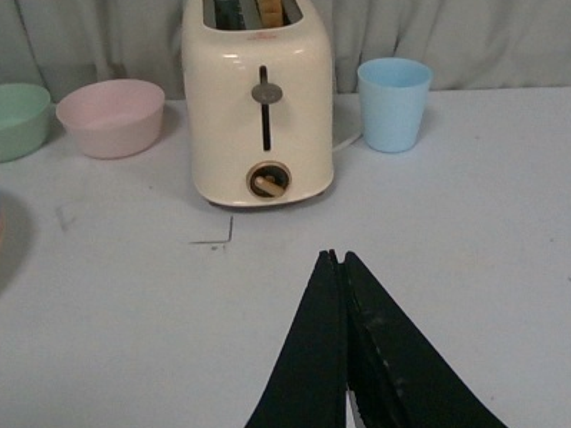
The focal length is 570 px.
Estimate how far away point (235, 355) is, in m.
0.394
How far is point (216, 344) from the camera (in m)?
0.403
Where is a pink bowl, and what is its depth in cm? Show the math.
Position in the image: (98, 113)
Endpoints: (59, 118), (160, 118)
Size in the image = 160 - 59 = 101 px
Physical size ~ 11.4 cm
Depth = focal length * physical size / size in the image = 570 * 11.4 / 101 = 64.3 cm
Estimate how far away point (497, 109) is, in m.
0.693
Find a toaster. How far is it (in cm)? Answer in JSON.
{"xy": [259, 83], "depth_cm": 45.7}
